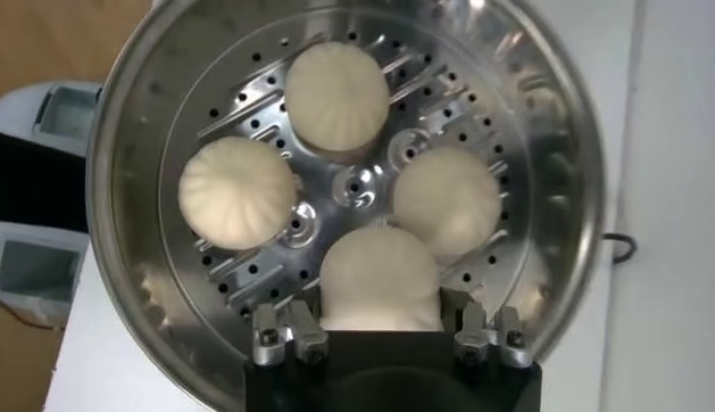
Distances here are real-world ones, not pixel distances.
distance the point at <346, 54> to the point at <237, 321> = 20 centimeters
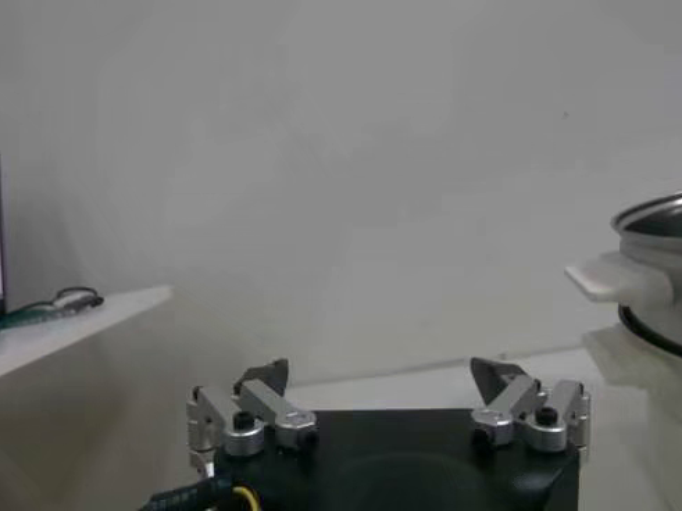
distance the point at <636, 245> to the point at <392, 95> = 43 centimeters
